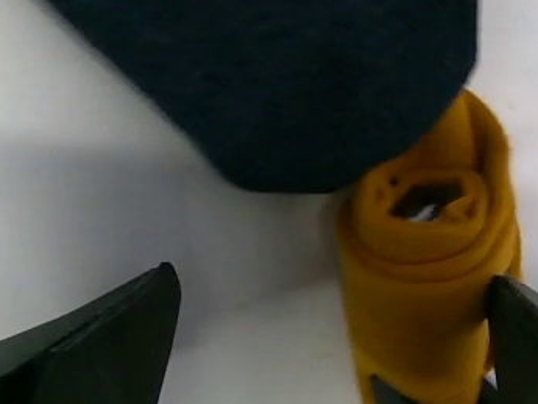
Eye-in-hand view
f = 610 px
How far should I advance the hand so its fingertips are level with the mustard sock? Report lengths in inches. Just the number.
0.3
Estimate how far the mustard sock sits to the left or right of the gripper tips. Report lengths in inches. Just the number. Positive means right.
0.9
